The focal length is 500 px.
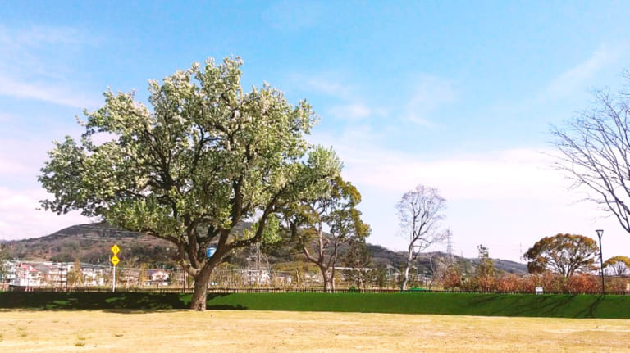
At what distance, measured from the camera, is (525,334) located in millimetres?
14664

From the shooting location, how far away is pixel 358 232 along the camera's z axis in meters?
36.3

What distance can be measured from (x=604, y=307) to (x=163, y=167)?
67.7 feet

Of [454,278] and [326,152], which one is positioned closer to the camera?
[326,152]

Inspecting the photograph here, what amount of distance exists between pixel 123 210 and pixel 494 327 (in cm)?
1538

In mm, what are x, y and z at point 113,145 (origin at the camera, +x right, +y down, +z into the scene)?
(-8765, -1357, 21844)

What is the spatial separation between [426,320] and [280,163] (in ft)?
31.0

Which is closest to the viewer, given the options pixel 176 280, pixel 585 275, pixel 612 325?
pixel 612 325

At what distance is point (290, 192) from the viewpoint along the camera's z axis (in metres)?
23.8

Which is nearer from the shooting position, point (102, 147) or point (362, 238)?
point (102, 147)

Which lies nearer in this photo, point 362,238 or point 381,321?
point 381,321

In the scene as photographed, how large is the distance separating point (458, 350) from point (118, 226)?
55.4 feet

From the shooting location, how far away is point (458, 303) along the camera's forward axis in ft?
78.3

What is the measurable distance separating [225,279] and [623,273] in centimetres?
4323

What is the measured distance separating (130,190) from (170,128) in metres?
3.40

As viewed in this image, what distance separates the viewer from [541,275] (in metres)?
38.9

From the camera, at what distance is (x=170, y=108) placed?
22672mm

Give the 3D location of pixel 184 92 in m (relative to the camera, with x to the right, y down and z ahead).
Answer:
(-5.71, -3.69, 21.92)

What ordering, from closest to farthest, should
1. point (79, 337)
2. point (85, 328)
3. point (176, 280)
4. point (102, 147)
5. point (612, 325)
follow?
1. point (79, 337)
2. point (85, 328)
3. point (612, 325)
4. point (102, 147)
5. point (176, 280)

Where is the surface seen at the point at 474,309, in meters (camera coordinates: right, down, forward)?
(7.49, 6.24, 23.56)

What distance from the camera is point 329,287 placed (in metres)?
36.8

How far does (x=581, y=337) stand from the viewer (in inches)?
562

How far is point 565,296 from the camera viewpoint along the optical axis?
22.6 m
